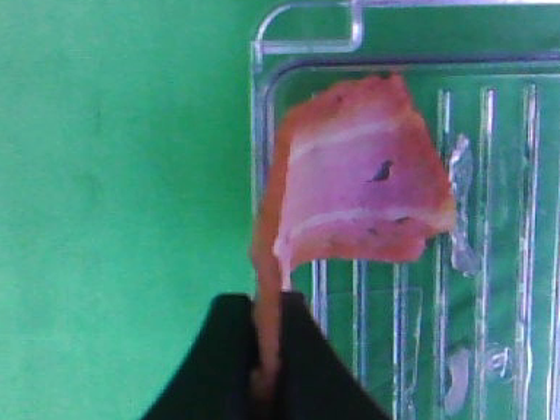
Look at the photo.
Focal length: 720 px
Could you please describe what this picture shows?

A dark gripper at the bottom of the view is at one end of a pink and reddish strip that looks like bacon, which lies over a clear ridged plastic tray on a green surface.

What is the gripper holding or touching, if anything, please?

It appears to be holding the narrow end of a reddish strip that looks like bacon.

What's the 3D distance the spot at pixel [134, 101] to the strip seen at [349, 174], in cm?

roughly 5.9cm

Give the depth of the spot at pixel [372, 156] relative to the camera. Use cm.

roughly 18.6cm

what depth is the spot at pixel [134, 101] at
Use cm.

roughly 18.5cm

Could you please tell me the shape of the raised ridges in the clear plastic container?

They are long, narrow and straight, running parallel to one another.

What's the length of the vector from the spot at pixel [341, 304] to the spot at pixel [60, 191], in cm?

roughly 8.2cm

